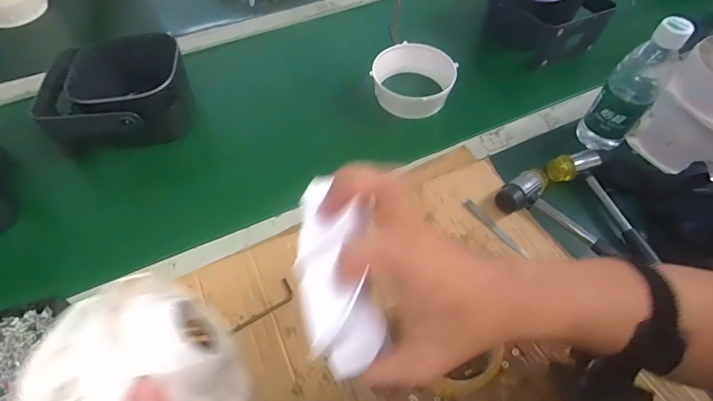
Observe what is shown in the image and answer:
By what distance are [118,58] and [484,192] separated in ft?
1.777

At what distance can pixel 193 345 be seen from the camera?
0.896 feet

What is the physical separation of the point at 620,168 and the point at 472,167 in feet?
0.621

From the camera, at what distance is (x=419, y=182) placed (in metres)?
0.535

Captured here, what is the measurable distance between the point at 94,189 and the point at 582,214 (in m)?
0.687

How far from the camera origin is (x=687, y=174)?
504 millimetres

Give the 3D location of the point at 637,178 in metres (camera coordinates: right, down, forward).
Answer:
(0.362, -0.028, 0.517)

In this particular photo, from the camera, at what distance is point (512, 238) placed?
0.489m

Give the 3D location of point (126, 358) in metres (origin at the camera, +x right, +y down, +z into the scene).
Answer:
(-0.136, 0.093, 0.239)

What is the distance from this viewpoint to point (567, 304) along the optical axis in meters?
0.272

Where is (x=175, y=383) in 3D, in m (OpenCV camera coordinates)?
(-0.110, 0.112, 0.247)

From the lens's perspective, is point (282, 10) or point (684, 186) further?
point (282, 10)

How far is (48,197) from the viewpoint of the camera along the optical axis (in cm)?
58.2

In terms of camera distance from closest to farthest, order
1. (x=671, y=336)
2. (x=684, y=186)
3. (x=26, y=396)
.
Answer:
(x=26, y=396), (x=671, y=336), (x=684, y=186)

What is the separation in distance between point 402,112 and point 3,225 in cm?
57.1

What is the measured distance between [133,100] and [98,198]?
0.561ft

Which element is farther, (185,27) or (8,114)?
(185,27)

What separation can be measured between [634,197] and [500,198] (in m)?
0.172

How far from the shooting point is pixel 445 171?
554 millimetres

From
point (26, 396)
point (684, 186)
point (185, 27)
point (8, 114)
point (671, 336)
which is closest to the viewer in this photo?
point (26, 396)

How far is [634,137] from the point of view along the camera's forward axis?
587 millimetres

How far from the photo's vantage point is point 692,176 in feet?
1.640

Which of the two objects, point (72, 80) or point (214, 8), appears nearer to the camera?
point (72, 80)
